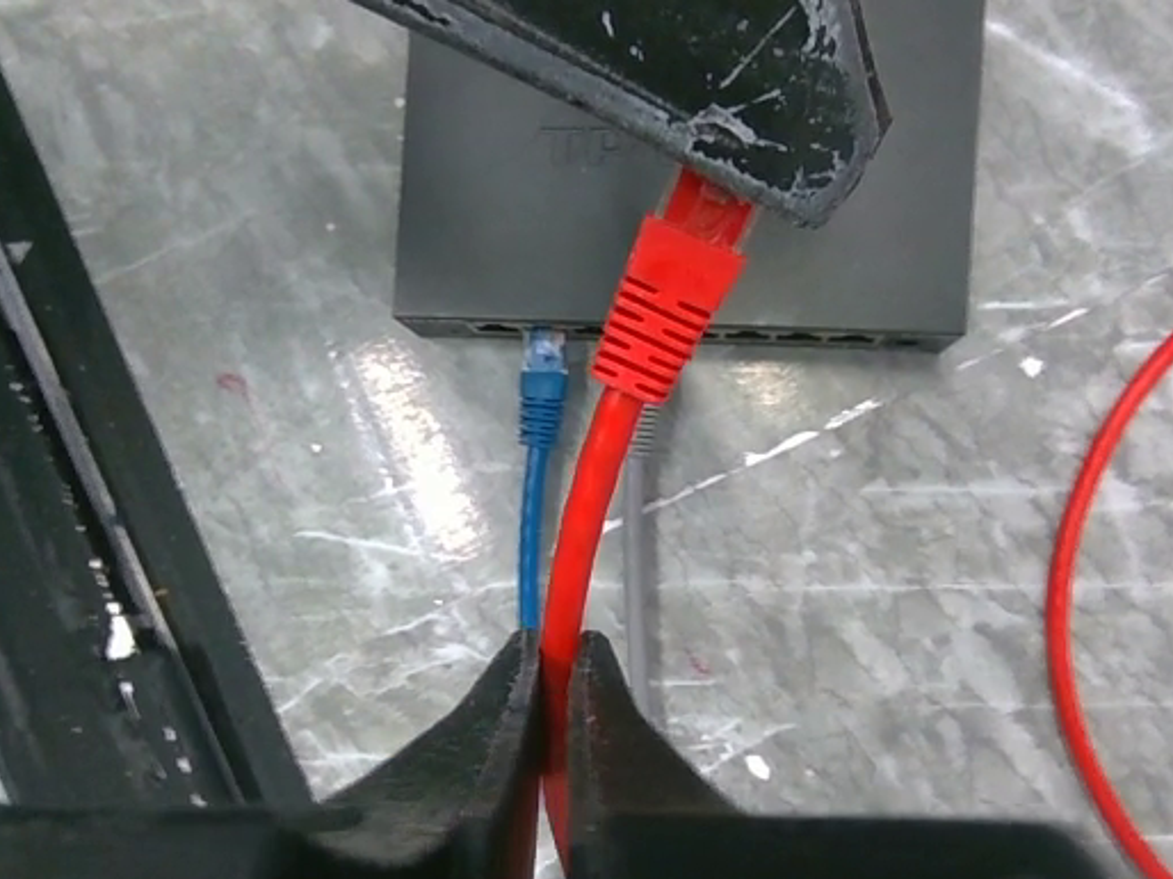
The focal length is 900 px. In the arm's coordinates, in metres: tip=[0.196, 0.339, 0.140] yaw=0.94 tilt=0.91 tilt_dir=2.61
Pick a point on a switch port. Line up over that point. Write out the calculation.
Switch port: at (802, 336)
Going straight down, the gripper lands at: (627, 614)
Error right in the image: about 0.050 m
Error up in the image: about 0.080 m
Image right, in the arm's axes = (cos(yaw), sin(yaw)) = (cos(0.94), sin(0.94)) = (0.590, 0.808)
Image up, in the arm's axes = (-sin(yaw), cos(yaw)) = (-0.808, 0.590)
Move = error right * image right + error up * image up = 0.050 * (0.590, 0.808) + 0.080 * (-0.808, 0.590) = (-0.035, 0.088) m
New position = tip + move = (0.196, 0.339) + (-0.035, 0.088) = (0.161, 0.427) m
Length of the move = sqrt((-0.035)^2 + 0.088^2) = 0.095 m
Lined up already (within 0.02 m)? 0.095 >= 0.02, so no
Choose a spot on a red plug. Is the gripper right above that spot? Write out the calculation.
Red plug: at (665, 309)
Going straight down, the gripper lands at: (627, 614)
Error right in the image: about 0.020 m
Error up in the image: about 0.048 m
Image right, in the arm's axes = (cos(yaw), sin(yaw)) = (cos(0.94), sin(0.94)) = (0.590, 0.808)
Image up, in the arm's axes = (-sin(yaw), cos(yaw)) = (-0.808, 0.590)
Move = error right * image right + error up * image up = 0.020 * (0.590, 0.808) + 0.048 * (-0.808, 0.590) = (-0.027, 0.044) m
New position = tip + move = (0.196, 0.339) + (-0.027, 0.044) = (0.169, 0.383) m
Length of the move = sqrt((-0.027)^2 + 0.044^2) = 0.052 m
Lined up (within 0.02 m)? 0.052 >= 0.02, so no
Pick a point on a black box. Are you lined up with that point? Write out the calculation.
Black box: at (530, 186)
Going straight down, the gripper lands at: (627, 614)
Error right in the image: about -0.025 m
Error up in the image: about 0.121 m
Image right, in the arm's axes = (cos(yaw), sin(yaw)) = (cos(0.94), sin(0.94)) = (0.590, 0.808)
Image up, in the arm's axes = (-sin(yaw), cos(yaw)) = (-0.808, 0.590)
Move = error right * image right + error up * image up = -0.025 * (0.590, 0.808) + 0.121 * (-0.808, 0.590) = (-0.113, 0.051) m
New position = tip + move = (0.196, 0.339) + (-0.113, 0.051) = (0.083, 0.390) m
Length of the move = sqrt((-0.113)^2 + 0.051^2) = 0.124 m
Lined up (within 0.02 m)? 0.124 >= 0.02, so no
